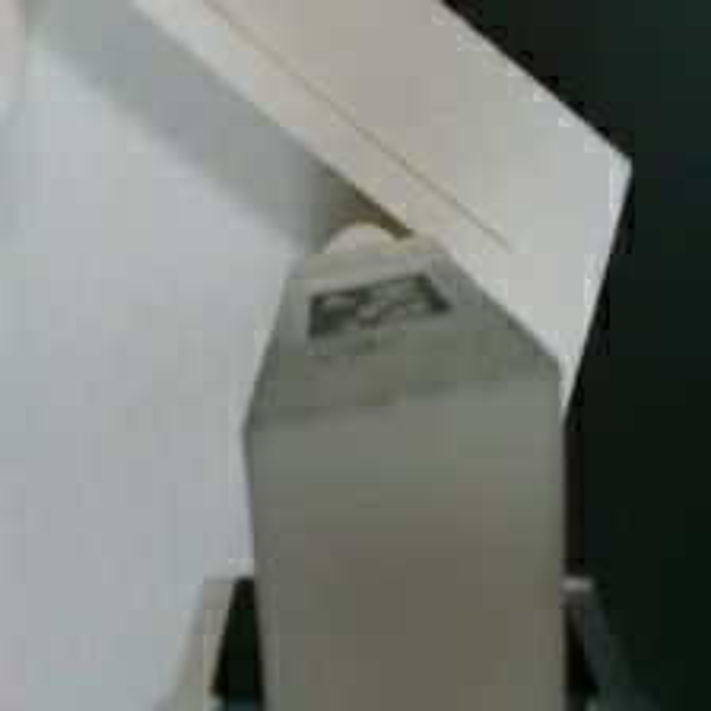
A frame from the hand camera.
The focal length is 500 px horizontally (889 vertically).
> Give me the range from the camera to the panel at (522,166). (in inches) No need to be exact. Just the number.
4
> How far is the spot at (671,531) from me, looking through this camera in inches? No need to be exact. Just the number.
6
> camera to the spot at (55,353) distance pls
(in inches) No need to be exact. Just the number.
6
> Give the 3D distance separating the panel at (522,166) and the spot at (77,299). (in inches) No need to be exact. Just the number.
5
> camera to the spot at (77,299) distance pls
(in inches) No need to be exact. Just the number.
6
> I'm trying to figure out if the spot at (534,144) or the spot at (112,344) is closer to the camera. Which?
spot at (534,144)
